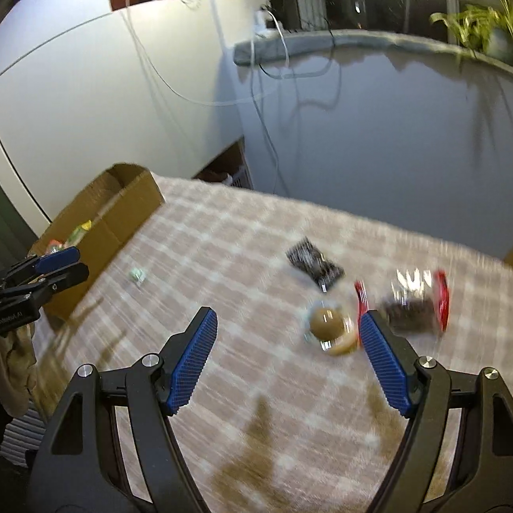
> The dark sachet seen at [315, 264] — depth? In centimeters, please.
That's 22.3 cm.
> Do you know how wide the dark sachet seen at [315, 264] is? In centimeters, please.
2.4 cm wide.
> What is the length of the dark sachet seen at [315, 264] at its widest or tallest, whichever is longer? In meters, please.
It's 0.055 m long.
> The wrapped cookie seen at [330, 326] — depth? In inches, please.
7.1 in, roughly.
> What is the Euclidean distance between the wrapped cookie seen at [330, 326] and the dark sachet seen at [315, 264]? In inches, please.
About 2.5 in apart.
